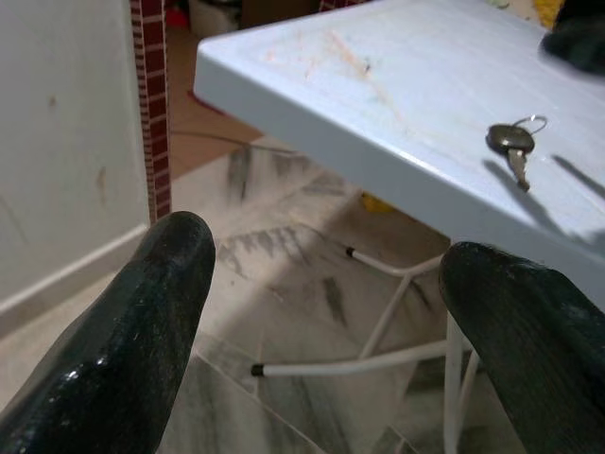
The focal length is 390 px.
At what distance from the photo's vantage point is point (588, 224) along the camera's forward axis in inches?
9.77

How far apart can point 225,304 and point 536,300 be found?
91.9 centimetres

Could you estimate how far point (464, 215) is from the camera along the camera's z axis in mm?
254

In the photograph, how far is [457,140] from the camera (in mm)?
297

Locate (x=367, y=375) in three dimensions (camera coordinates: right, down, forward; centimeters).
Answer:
(15.4, 34.8, 89.7)

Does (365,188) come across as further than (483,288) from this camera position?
Yes

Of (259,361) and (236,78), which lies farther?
(259,361)

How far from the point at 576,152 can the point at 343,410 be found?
27.91 inches

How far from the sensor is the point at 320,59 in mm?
353

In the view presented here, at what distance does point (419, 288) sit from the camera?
108.7cm

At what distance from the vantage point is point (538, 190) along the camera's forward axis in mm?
268

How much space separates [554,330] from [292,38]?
37.3 cm

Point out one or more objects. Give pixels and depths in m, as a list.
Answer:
- key (513, 143): 0.294 m

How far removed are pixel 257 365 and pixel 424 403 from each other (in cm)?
39.8

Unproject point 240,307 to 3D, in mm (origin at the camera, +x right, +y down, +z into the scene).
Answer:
(-151, 198, 941)

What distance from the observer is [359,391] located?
0.871 meters

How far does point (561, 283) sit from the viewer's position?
7.2 centimetres

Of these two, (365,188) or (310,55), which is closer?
(365,188)
